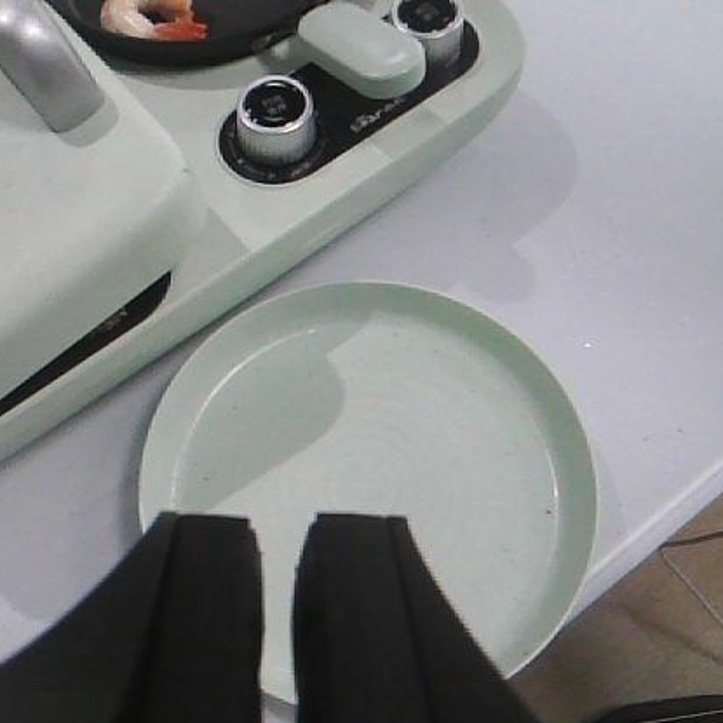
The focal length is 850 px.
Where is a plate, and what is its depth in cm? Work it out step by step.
Pixel: (363, 396)
Endpoints: (140, 511), (591, 460)
Span in the image = √((591 − 140)² + (511 − 460)²) = 454 px
Actual span ≈ 18.6 cm
Depth = focal length × actual span / span in the image = 850 × 18.6 / 454 = 34.8 cm
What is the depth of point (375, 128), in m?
0.374
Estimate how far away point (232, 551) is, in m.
0.104
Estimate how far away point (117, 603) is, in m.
0.088
